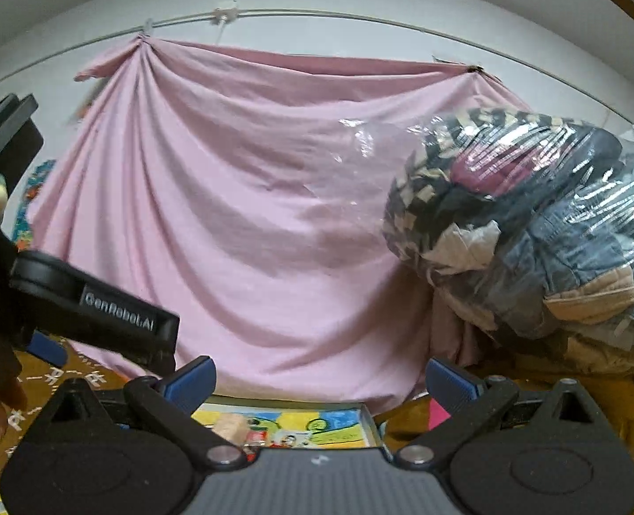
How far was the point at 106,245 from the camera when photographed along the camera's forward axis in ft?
1.865

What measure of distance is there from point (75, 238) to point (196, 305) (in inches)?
12.85

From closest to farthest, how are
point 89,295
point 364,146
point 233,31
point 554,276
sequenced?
1. point 89,295
2. point 554,276
3. point 364,146
4. point 233,31

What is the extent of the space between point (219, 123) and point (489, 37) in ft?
3.563

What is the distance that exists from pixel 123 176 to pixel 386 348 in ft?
2.173

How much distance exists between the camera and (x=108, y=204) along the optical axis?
59.2cm

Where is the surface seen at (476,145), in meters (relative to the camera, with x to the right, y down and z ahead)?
(0.214, -0.155, 0.389)

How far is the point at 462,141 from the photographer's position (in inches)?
15.87

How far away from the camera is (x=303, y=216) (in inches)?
25.87

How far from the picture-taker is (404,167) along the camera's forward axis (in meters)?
0.468

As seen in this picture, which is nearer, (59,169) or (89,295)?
(89,295)

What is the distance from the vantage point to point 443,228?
1.323ft

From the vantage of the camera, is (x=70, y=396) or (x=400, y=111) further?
(x=400, y=111)

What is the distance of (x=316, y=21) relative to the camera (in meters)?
0.883

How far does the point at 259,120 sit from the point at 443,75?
21.71 inches

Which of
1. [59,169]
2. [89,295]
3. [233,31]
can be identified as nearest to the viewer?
[89,295]

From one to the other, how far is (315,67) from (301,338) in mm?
655

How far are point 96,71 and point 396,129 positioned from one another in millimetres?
880

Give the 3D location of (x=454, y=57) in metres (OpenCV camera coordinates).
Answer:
(0.466, -0.698, 0.908)

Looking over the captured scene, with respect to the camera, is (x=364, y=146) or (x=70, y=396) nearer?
(x=70, y=396)

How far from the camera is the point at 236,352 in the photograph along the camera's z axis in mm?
543

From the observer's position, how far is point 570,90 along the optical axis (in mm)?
961

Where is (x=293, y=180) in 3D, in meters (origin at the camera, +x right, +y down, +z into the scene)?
(-0.050, -0.163, 0.684)
